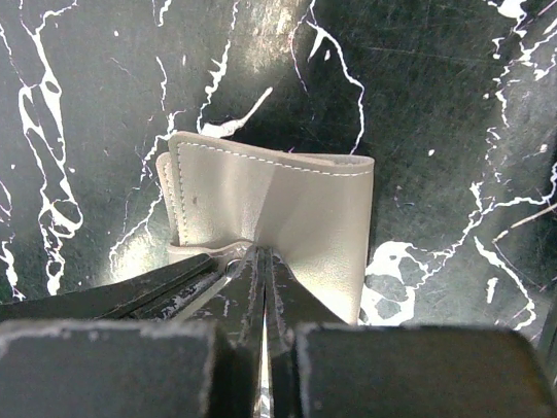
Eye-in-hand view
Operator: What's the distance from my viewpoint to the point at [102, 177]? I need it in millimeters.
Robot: 180 mm
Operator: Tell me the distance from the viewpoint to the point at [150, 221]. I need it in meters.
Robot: 0.182 m
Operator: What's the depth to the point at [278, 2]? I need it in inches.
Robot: 4.8 in
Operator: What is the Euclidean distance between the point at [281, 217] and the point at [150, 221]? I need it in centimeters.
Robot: 7.0 cm
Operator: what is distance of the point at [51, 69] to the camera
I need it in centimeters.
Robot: 16.2 cm
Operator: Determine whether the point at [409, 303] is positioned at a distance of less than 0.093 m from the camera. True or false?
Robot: false
